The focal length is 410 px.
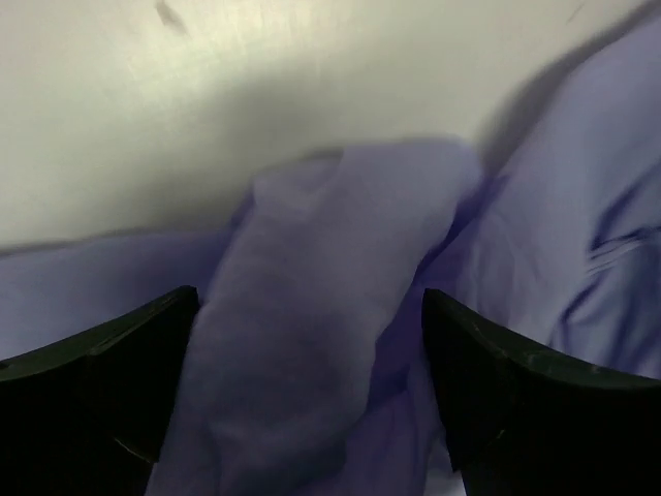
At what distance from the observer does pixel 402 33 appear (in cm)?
14.3

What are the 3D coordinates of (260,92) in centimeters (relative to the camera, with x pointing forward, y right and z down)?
(14.3, -2.2, -5.6)

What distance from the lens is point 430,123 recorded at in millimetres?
156

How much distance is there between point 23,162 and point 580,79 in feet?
0.633

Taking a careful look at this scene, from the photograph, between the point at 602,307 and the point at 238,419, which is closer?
the point at 238,419

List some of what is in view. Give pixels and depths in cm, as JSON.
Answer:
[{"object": "jacket", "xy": [311, 352], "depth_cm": 11.1}]

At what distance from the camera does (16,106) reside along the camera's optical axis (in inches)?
5.22

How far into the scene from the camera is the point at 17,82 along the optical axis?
0.428 feet

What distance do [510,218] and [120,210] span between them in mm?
139

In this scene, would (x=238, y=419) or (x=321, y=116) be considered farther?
(x=321, y=116)

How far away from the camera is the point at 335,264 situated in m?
0.115

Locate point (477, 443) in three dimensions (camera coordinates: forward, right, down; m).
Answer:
(0.095, 0.037, 0.045)

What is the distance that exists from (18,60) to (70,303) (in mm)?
82

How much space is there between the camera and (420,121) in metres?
0.155

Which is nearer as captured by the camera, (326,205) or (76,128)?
(326,205)

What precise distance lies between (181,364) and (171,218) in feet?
0.179

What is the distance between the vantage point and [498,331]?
0.327ft

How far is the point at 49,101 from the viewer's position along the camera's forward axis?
0.439 ft
